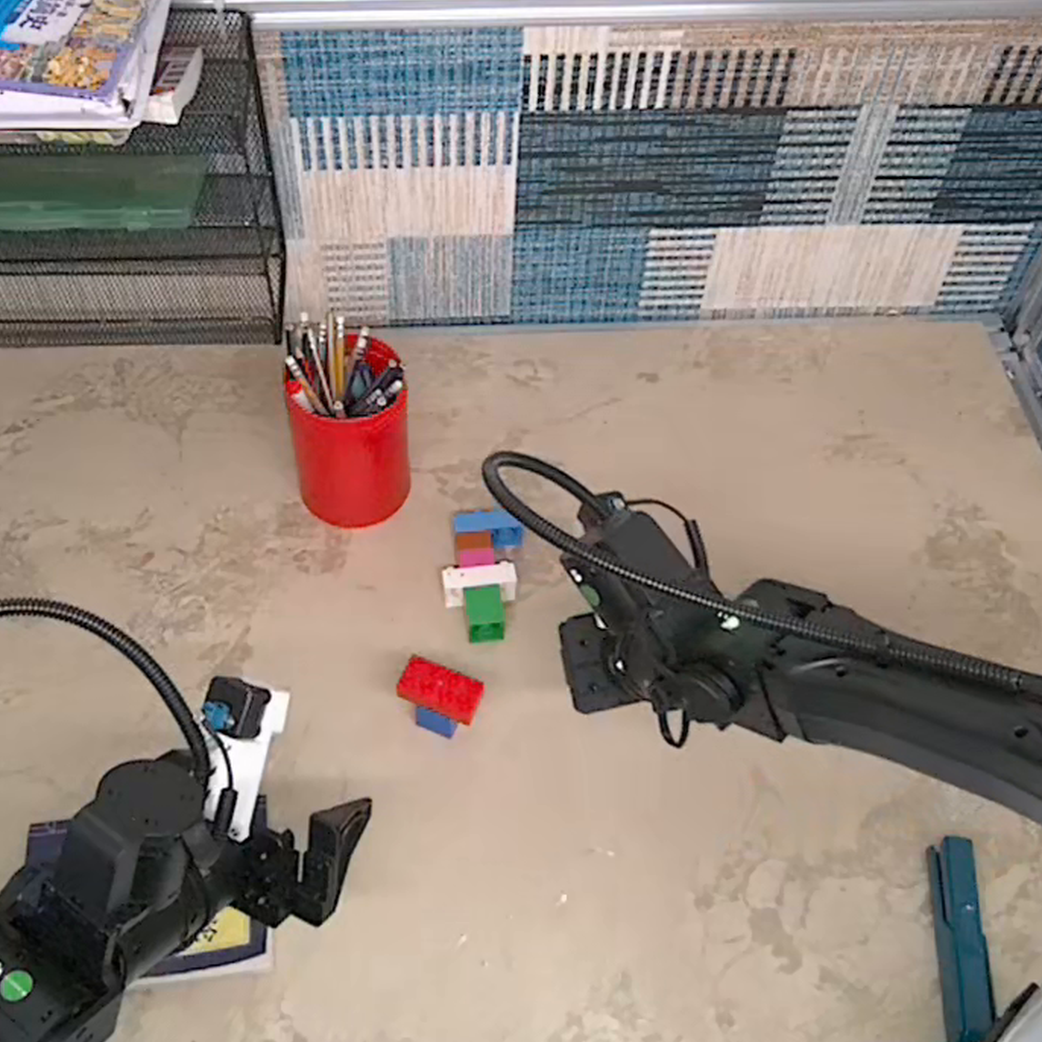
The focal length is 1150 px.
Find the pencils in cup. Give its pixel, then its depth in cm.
(333, 369), 102.5 cm
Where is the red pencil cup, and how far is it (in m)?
(354, 473), 1.031 m
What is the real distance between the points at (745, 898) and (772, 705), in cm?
31.6
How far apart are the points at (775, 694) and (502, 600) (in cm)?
41.5
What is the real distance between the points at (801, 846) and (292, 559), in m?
0.490
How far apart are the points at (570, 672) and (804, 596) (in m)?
0.208
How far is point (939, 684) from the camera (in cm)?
55.1
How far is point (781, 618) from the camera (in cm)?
63.8
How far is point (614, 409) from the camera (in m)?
1.171
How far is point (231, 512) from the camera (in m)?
1.091
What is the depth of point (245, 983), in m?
0.824
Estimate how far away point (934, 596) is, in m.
1.030
